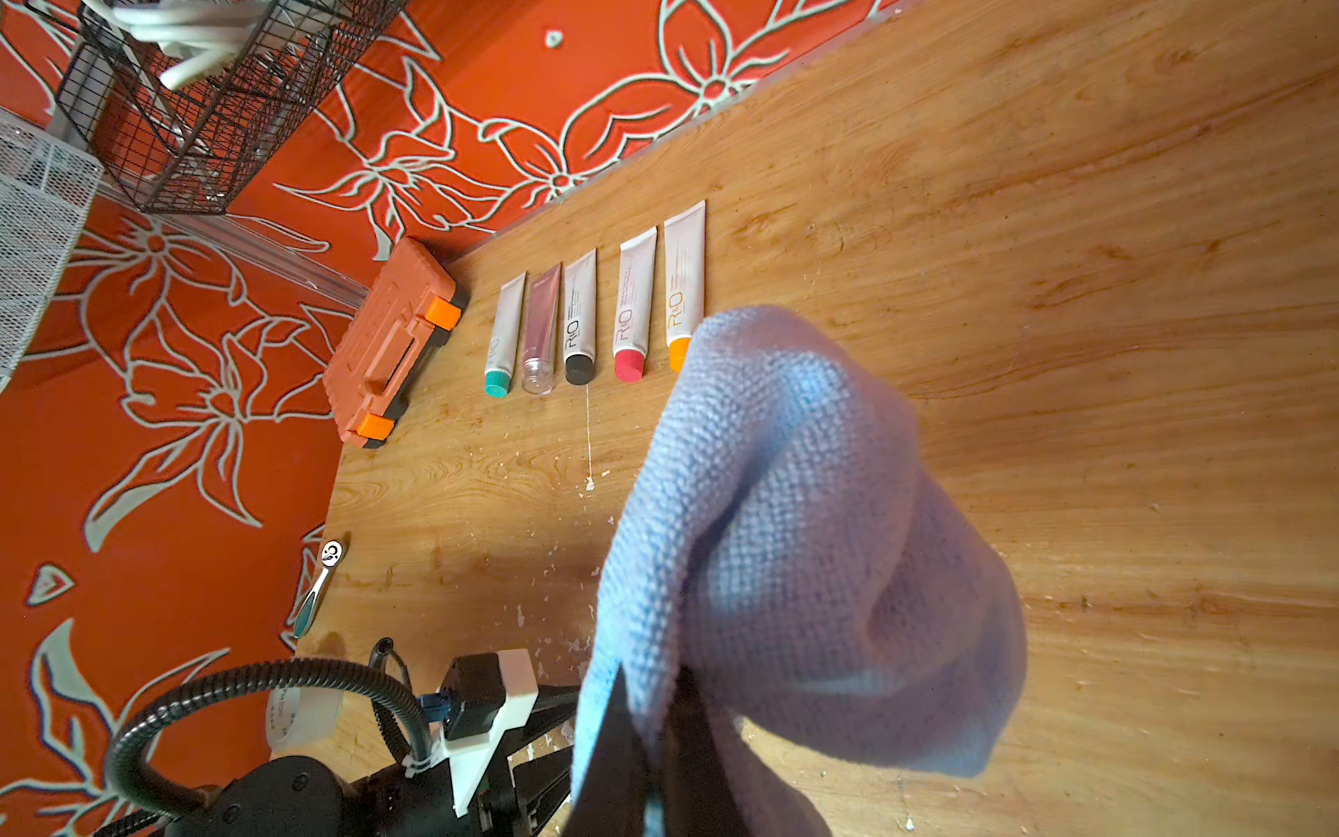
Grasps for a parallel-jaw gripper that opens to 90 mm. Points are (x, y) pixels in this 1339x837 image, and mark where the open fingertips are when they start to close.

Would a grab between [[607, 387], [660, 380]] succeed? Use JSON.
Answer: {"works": false, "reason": "off_balance"}

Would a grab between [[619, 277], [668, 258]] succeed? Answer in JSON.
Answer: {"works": false, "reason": "off_balance"}

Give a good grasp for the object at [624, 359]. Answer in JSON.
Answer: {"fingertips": [[610, 326], [668, 297]]}

